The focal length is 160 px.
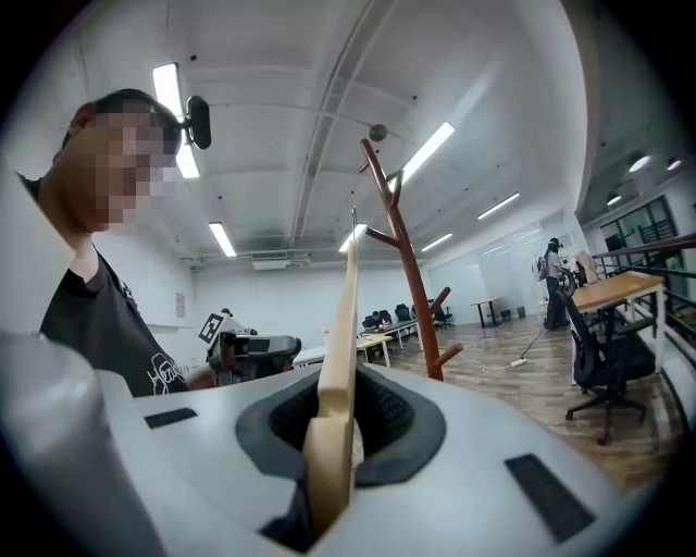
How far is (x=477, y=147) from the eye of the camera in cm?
221.3

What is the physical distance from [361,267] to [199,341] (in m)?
5.135

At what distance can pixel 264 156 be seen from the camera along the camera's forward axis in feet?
6.045

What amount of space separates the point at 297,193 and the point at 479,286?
17.976ft

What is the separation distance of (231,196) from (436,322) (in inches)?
269.08

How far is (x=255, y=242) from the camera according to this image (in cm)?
375.7

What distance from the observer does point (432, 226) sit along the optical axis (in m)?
5.582

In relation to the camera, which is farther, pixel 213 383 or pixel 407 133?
pixel 407 133

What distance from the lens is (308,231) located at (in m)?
4.124

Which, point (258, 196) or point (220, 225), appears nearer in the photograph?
point (220, 225)

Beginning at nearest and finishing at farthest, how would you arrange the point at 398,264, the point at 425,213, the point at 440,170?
1. the point at 440,170
2. the point at 425,213
3. the point at 398,264

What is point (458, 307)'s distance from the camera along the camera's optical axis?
15.788 ft

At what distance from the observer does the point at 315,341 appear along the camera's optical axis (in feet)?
13.932

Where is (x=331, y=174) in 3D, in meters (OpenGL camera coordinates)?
(-0.296, 1.839, -2.586)

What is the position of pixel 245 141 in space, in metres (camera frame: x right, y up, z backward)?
(-1.332, 1.782, -1.544)

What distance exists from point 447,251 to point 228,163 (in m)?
6.357

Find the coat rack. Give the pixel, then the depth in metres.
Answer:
(405,244), 0.370 metres

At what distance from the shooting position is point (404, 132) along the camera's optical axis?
194.8cm
